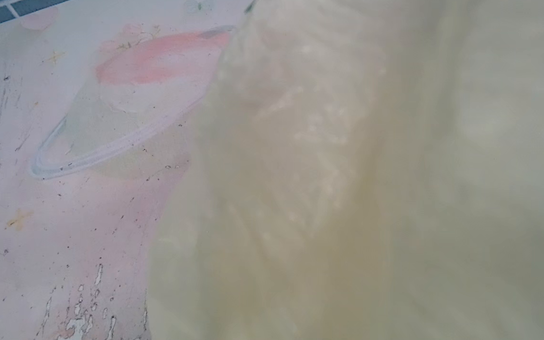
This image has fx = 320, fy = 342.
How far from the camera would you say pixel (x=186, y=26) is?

Roughly 16.4 in from the viewpoint.

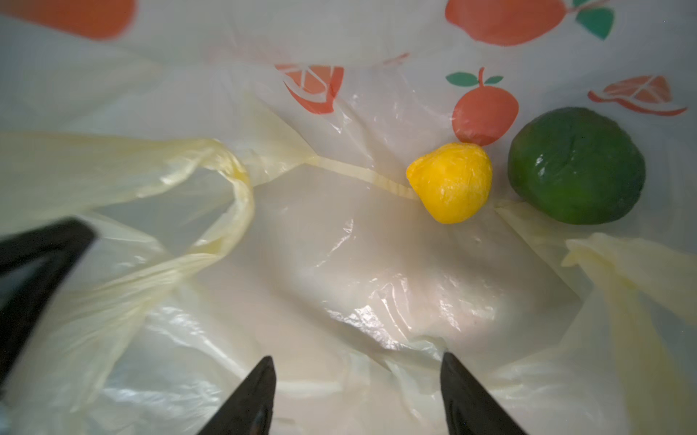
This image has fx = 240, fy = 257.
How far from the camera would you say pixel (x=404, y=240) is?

Roughly 8.2 in from the viewpoint.

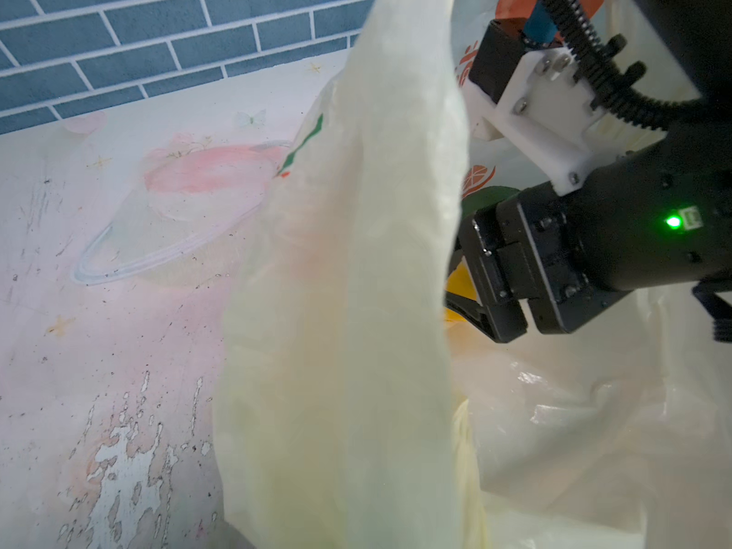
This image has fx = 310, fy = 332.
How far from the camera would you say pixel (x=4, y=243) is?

Roughly 12.4 in from the viewpoint.

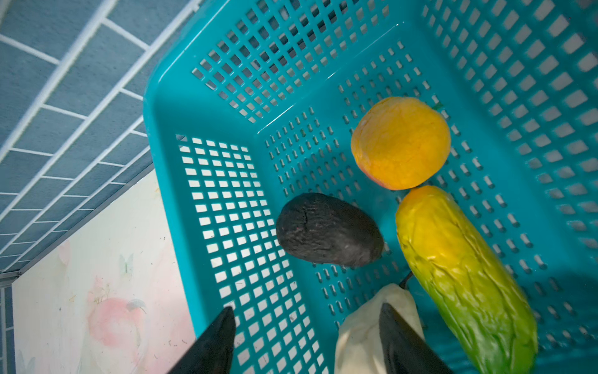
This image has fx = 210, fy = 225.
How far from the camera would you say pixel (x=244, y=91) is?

Roughly 8.2 in from the viewpoint.

